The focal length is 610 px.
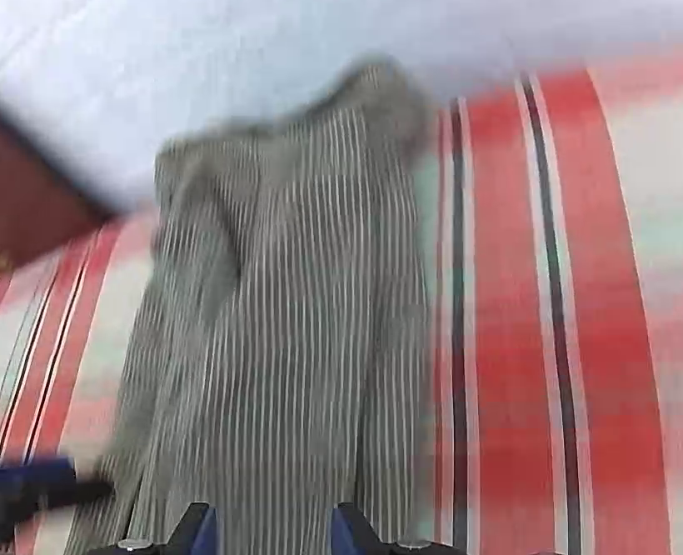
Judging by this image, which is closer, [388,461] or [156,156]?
[388,461]

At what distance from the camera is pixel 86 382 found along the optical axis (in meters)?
0.428

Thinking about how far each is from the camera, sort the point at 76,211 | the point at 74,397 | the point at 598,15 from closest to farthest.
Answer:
the point at 598,15, the point at 74,397, the point at 76,211

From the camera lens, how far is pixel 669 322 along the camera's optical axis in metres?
0.234

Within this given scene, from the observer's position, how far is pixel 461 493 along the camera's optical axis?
0.242 metres

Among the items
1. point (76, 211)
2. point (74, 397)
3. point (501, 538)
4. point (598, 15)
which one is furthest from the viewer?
point (76, 211)

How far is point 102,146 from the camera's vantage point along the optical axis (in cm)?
50.0

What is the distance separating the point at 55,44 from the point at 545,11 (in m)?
0.344

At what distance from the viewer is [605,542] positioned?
20.0 cm

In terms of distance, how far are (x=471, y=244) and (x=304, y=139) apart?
5.99 inches

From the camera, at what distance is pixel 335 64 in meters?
0.418

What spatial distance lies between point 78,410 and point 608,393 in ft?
1.159

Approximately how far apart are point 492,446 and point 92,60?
1.270 feet

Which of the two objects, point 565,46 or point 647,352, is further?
point 565,46

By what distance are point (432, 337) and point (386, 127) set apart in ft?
0.489

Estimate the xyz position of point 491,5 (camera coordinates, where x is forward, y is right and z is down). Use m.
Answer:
(0.363, 0.097, -0.174)

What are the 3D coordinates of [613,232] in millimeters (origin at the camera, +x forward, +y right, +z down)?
(271, 126, -25)

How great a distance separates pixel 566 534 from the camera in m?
0.209

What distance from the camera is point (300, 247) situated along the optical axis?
13.72 inches

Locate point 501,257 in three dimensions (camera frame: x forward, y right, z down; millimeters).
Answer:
(296, 77, -11)

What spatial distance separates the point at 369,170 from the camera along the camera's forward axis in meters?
0.361

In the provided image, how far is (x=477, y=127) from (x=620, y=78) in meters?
0.091
